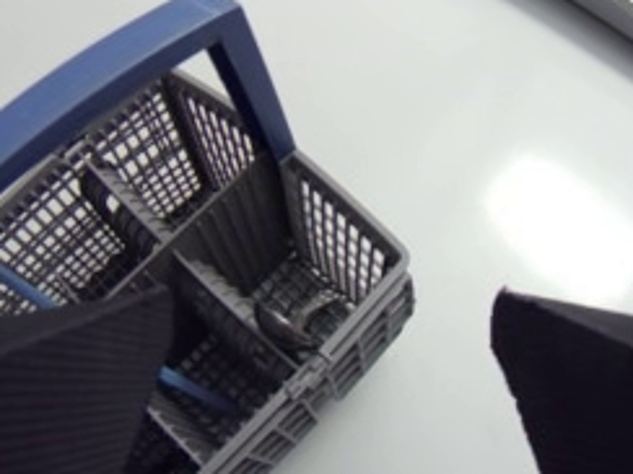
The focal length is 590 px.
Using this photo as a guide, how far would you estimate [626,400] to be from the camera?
0.216 feet

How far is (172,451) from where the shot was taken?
0.953 feet

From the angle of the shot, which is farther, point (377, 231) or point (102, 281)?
point (102, 281)

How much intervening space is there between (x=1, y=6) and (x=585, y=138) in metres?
0.505

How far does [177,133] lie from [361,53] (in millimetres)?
168

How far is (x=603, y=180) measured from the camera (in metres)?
0.353

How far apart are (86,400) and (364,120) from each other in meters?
0.328

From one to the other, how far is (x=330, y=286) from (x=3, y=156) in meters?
0.221

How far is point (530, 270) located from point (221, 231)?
0.620 feet

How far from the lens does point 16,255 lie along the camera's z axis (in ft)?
0.831

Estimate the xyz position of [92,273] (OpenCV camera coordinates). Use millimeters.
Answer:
(-122, 22, 304)

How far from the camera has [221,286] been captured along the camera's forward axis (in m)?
0.244

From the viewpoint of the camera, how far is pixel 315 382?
0.666ft

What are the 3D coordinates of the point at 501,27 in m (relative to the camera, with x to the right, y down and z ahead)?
(0.141, -0.157, 0.409)

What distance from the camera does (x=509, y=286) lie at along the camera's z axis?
13.02 inches

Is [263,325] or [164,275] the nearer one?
[263,325]

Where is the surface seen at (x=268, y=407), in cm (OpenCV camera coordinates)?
(-1.7, 6.0, 19.9)

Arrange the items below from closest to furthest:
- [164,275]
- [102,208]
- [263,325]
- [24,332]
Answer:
1. [24,332]
2. [263,325]
3. [164,275]
4. [102,208]

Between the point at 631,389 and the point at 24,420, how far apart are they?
74 millimetres

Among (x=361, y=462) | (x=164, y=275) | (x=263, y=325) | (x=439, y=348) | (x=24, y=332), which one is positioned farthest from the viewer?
(x=439, y=348)

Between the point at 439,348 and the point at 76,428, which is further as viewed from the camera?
the point at 439,348

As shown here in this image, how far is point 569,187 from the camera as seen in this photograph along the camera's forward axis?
352mm

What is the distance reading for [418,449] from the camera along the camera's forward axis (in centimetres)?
29.8
